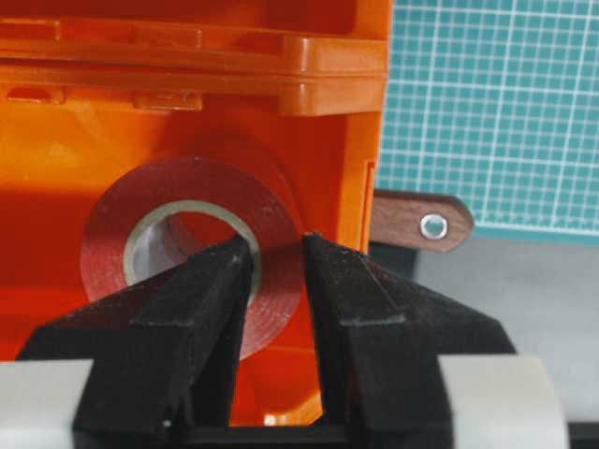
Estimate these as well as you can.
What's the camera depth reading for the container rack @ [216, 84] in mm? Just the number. 143
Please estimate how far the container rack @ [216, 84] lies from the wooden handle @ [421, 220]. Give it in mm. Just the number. 142
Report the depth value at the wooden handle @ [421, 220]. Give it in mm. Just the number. 259
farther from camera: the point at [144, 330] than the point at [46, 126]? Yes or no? no
